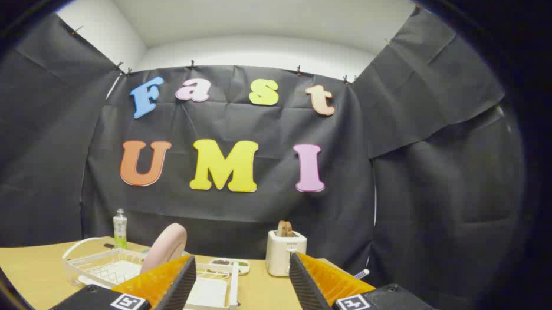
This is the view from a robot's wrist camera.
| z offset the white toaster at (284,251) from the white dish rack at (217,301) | 23.9 cm. |
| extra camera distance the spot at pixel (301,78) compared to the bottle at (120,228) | 86.3 cm. |
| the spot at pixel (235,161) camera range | 96.5 cm. |
